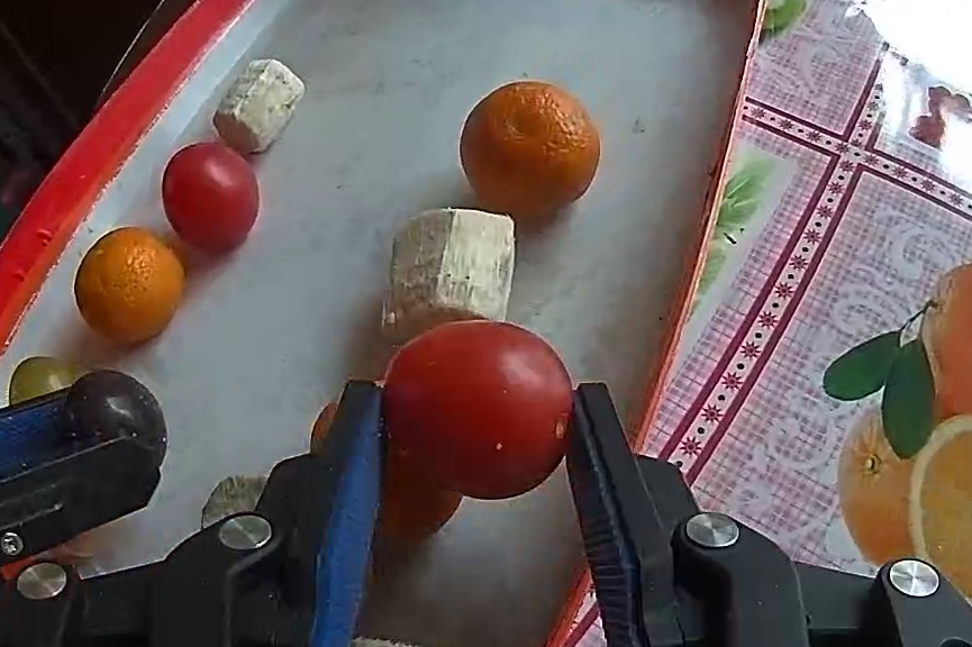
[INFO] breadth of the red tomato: 3.1 cm
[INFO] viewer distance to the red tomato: 10.5 cm
